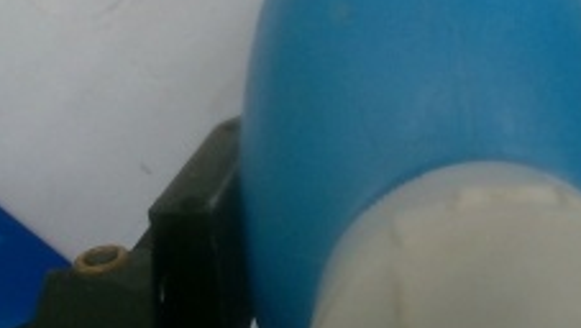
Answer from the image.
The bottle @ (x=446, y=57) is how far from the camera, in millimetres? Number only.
70

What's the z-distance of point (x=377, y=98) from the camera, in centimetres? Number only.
7.1

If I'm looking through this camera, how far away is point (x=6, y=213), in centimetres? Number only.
24.8

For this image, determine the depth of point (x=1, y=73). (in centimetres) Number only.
23.6

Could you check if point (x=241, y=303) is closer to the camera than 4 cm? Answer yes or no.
no

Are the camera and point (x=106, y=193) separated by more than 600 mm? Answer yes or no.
no

